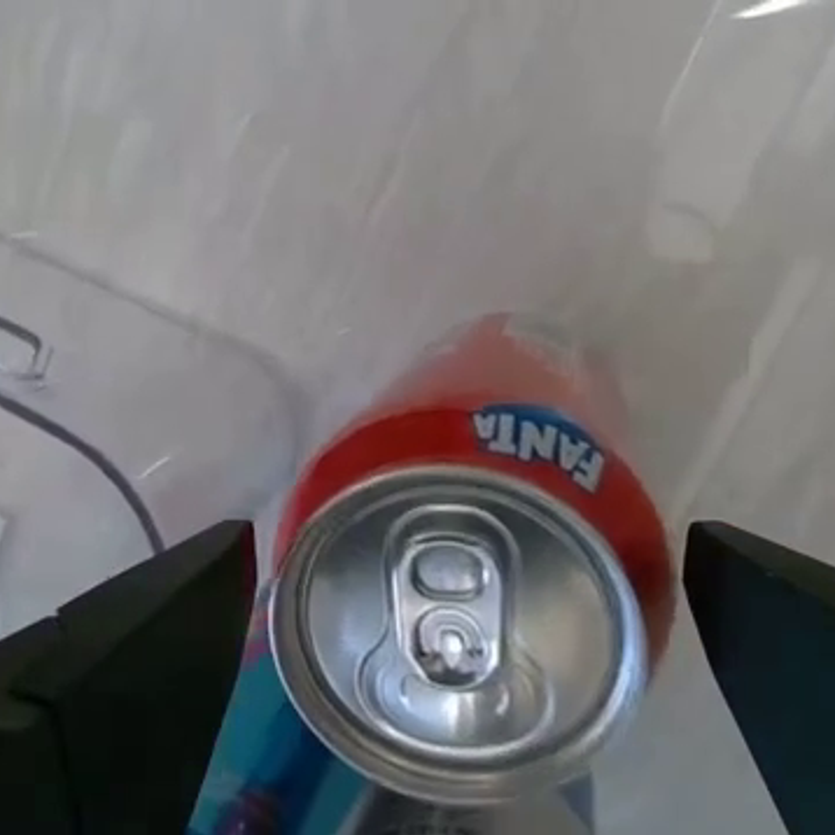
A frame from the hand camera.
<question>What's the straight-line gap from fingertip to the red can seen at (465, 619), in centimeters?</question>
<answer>About 1.4 centimeters from the red can seen at (465, 619).</answer>
